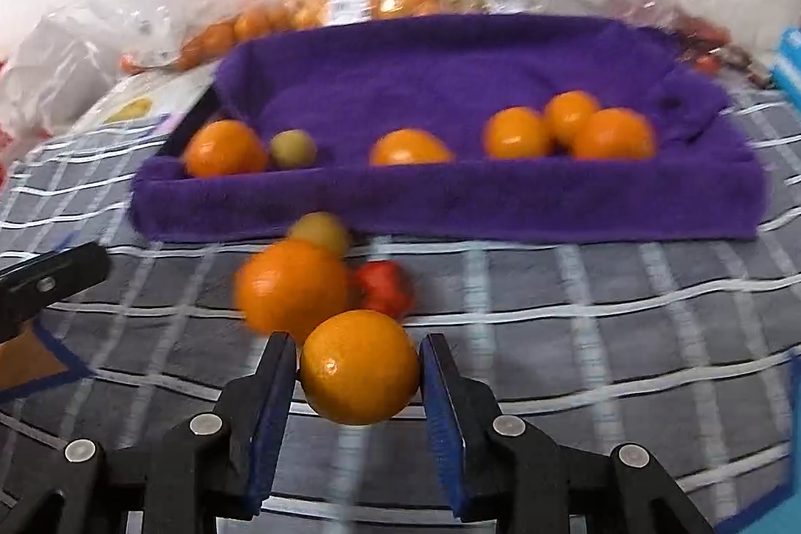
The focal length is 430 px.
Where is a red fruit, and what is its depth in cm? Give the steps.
Pixel: (384, 289)
Edges: (362, 294), (412, 286)
Apparent span = √((412 − 362)² + (294 − 286)²) = 51 px
Real span ≈ 1.9 cm
Depth = focal length × real span / apparent span = 430 × 1.9 / 51 = 16.0 cm
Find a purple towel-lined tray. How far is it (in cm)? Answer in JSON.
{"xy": [447, 209], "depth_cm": 17.6}
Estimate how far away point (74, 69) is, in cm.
48.0
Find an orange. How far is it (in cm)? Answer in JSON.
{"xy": [360, 366], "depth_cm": 10.0}
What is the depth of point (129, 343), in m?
0.172
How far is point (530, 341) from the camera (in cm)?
14.5
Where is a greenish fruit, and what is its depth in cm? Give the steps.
Pixel: (293, 149)
Edges: (270, 153), (315, 145)
Apparent span = √((315 − 270)² + (153 − 145)²) = 46 px
Real span ≈ 2.5 cm
Depth = focal length × real span / apparent span = 430 × 2.5 / 46 = 23.4 cm
